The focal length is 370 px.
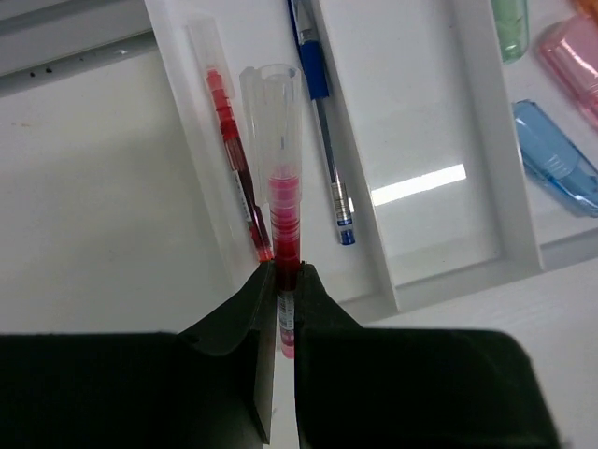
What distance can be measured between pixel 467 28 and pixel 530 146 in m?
0.075

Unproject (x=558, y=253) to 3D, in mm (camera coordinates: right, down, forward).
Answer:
(160, 18, 227)

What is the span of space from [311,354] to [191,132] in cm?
18.7

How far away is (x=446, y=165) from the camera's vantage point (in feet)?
0.706

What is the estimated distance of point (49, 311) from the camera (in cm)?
21.9

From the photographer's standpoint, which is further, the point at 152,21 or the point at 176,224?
the point at 176,224

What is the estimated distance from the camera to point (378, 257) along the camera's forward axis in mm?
216

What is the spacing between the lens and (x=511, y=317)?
9.14 inches

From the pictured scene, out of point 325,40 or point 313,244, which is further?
point 313,244

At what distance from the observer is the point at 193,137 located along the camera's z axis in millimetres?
205

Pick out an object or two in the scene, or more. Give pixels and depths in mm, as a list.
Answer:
- red pen (283, 221): 126 mm
- blue pen (325, 131): 208 mm

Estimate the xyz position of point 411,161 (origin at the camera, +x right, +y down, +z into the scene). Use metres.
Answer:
(0.064, -0.037, 0.214)

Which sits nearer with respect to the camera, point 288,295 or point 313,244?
point 288,295

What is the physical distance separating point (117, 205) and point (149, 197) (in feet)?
0.065

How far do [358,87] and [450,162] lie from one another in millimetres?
70

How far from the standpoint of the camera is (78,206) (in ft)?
0.699

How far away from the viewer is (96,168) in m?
0.211

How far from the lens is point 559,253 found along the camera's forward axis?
227mm
